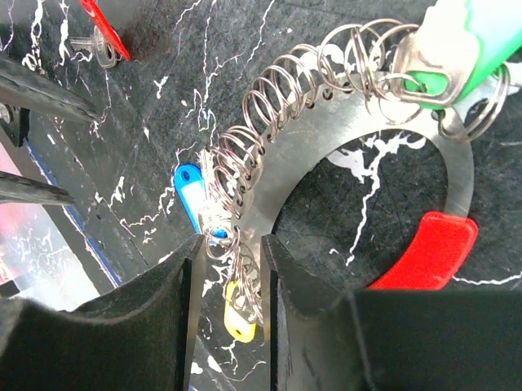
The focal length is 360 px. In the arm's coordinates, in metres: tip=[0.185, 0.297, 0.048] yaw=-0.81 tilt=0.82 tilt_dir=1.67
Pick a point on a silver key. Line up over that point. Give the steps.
Silver key: at (440, 49)
Spot straight below the gripper: (272, 217)
Offset right in the image ≈ 0.063 m
Offset up in the image ≈ 0.074 m
Image right, in the arm's axes = (cos(yaw), sin(yaw)) = (cos(-0.81), sin(-0.81)) = (0.689, -0.724)
Image up, in the arm's axes = (-sin(yaw), cos(yaw)) = (0.724, 0.689)
Move = offset right × image right + offset up × image up = 0.063 × (0.689, -0.724) + 0.074 × (0.724, 0.689) = (0.097, 0.005) m
New position = tip + move = (0.185, 0.297) + (0.097, 0.005) = (0.282, 0.302) m
Distance to move = √(0.097² + 0.005²) = 0.097 m
Lined up before moving (within 0.02 m)? 0.097 ≥ 0.02, so no
